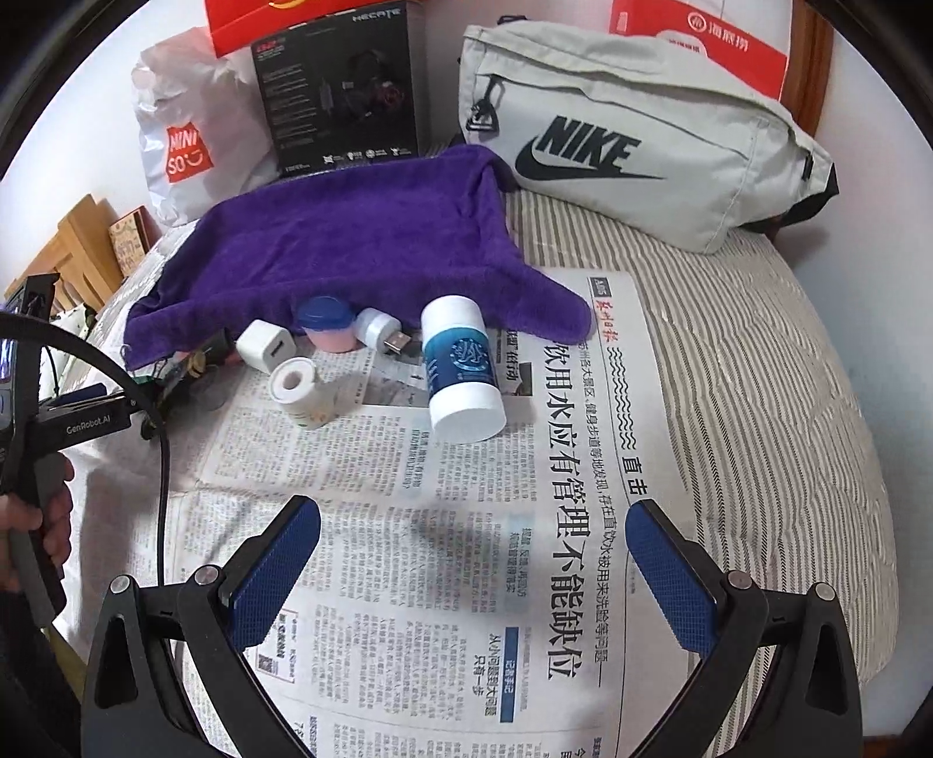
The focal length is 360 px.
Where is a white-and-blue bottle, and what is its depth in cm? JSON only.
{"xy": [461, 371], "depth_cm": 16.9}
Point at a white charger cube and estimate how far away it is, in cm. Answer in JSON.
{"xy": [266, 344], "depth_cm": 19.5}
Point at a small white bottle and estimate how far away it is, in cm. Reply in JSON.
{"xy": [301, 391], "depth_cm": 17.0}
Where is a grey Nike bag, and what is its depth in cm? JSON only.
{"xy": [629, 134], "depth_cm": 22.8}
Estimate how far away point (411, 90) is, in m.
0.309
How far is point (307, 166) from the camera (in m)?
0.393
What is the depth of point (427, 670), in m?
0.124
